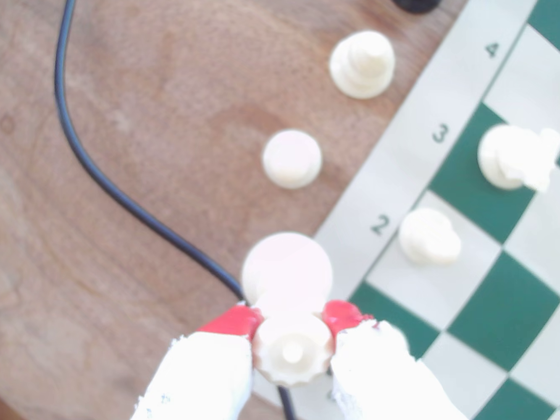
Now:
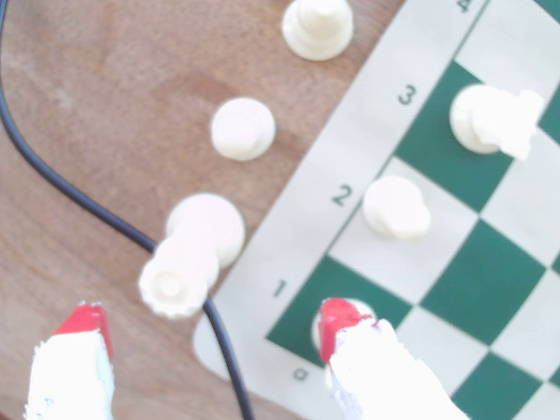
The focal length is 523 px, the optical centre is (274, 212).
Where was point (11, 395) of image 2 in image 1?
[44, 407]
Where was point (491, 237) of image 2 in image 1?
[513, 268]
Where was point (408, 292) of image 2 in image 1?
[437, 318]
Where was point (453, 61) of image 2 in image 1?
[481, 102]
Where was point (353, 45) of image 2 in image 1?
[393, 85]
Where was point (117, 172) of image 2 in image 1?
[171, 194]
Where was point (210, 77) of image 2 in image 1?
[263, 111]
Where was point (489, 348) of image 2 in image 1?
[508, 374]
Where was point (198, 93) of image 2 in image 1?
[251, 123]
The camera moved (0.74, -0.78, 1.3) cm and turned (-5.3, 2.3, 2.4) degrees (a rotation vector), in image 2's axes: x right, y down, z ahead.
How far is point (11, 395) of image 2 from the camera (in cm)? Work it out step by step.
In image 1: (44, 407)
Lens distortion: too large to triangulate
Depth ≈ 18.7 cm
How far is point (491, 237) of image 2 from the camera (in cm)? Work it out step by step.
In image 1: (513, 268)
Lens distortion: too large to triangulate
Depth ≈ 16.0 cm
